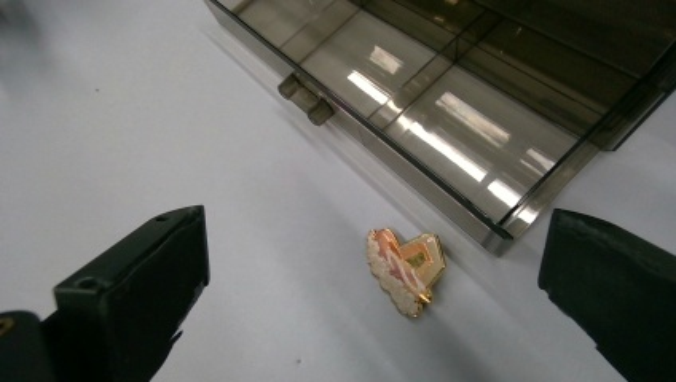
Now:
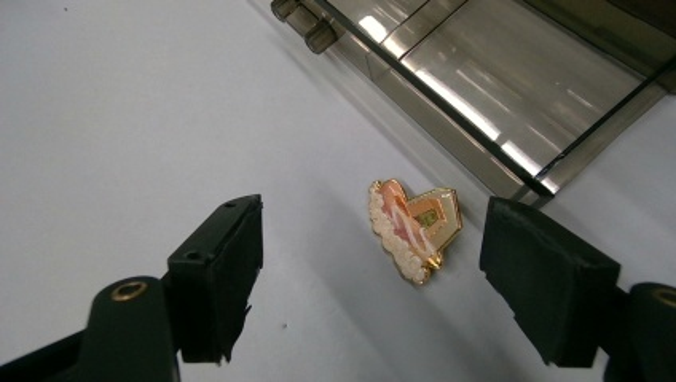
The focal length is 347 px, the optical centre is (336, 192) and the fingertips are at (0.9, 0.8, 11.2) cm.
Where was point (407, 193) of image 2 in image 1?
[399, 239]
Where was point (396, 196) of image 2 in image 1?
[389, 242]
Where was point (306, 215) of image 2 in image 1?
[313, 262]
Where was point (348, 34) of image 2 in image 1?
[341, 110]
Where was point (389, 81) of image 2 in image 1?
[378, 147]
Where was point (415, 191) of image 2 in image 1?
[405, 237]
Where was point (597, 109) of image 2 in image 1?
[544, 163]
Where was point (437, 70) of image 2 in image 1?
[416, 138]
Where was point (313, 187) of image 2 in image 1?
[317, 237]
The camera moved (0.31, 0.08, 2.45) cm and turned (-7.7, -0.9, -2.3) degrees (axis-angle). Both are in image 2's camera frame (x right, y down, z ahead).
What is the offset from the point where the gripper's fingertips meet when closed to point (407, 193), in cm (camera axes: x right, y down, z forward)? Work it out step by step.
Match in image 1: (399, 239)
Lens distortion: small
Without the rotation = (399, 239) rotated by (7.7, 0.9, 2.3) degrees = (403, 195)
Disparity in x = 403 − 407 = -4 px, too small to triangulate
Depth by eye ≈ 12.8 cm
Right of the camera = (x − centre x) × depth ÷ focal length = (407 − 336) × 12.8 ÷ 347 = 2.6 cm
Down from the camera = (y − centre y) × depth ÷ focal length = (193 − 192) × 12.8 ÷ 347 = 0.0 cm
Offset = (right, down, depth) − fingertips = (2.6, 0.0, 12.8) − (0.9, 0.8, 11.2) = (1.7, -0.8, 1.6) cm
If I closed now, would that point be between the fingertips? no
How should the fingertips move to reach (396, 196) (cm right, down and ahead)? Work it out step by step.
Match in image 1: (389, 242)
Lens distortion: small
Without the rotation = (389, 242) rotated by (7.7, 0.9, 2.3) degrees = (393, 197)
Disparity in x = 393 − 396 = -3 px, too small to triangulate
Depth by eye ≈ 12.2 cm
Right of the camera = (x − centre x) × depth ÷ focal length = (396 − 336) × 12.2 ÷ 347 = 2.1 cm
Down from the camera = (y − centre y) × depth ÷ focal length = (196 − 192) × 12.2 ÷ 347 = 0.1 cm
Offset = (right, down, depth) − fingertips = (2.1, 0.1, 12.2) − (0.9, 0.8, 11.2) = (1.2, -0.7, 1.0) cm
If I closed now, would that point be between the fingertips? maybe
